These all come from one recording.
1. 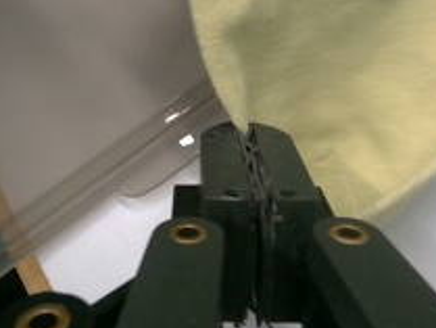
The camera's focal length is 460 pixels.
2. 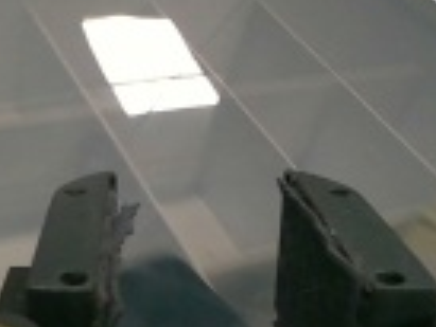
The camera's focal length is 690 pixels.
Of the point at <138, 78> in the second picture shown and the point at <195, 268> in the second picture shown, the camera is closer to the point at <195, 268> in the second picture shown.
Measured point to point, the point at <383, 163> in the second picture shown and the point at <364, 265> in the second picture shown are 19.7 cm apart.
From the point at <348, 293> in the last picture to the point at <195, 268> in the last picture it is 12.2 cm.
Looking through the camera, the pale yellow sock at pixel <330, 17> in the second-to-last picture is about 9.8 cm away.
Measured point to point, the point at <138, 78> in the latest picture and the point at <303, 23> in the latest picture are 9.5 cm apart.
